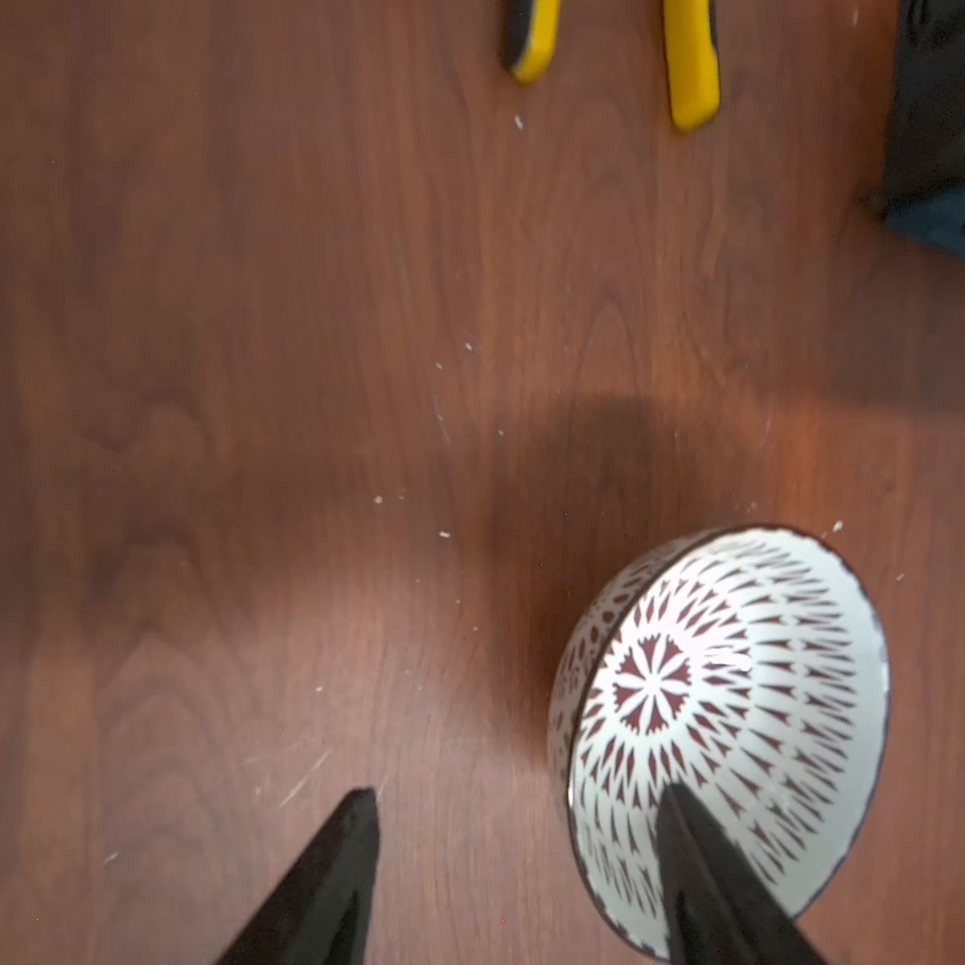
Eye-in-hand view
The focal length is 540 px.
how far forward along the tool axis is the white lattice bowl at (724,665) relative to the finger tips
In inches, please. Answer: 3in
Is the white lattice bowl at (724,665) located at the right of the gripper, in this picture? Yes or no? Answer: yes
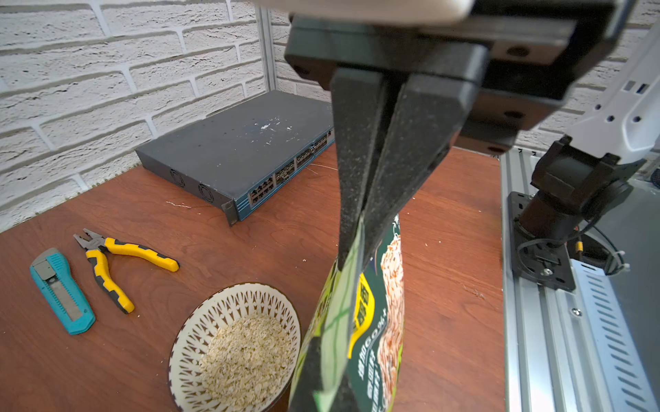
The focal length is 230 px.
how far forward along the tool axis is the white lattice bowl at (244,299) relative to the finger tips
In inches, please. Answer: 5in
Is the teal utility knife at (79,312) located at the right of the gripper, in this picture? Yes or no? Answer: no
